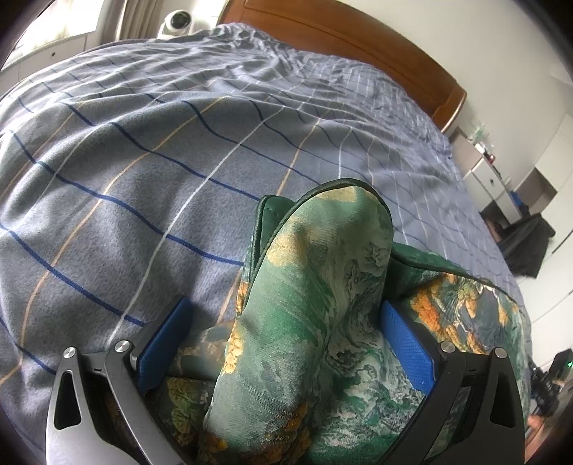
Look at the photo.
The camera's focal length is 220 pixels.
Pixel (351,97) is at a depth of 80.8 centimetres.
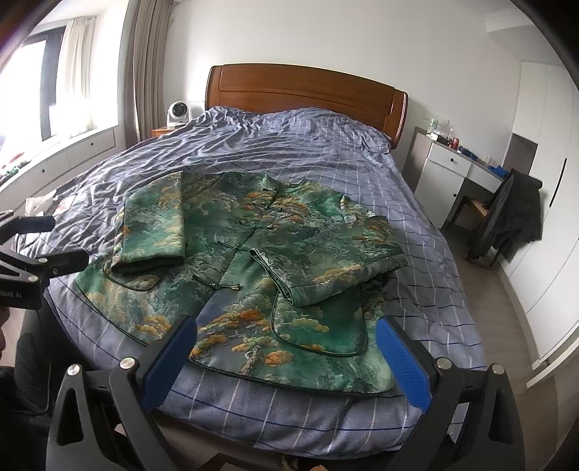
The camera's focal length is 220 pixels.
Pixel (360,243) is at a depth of 39.9 centimetres.
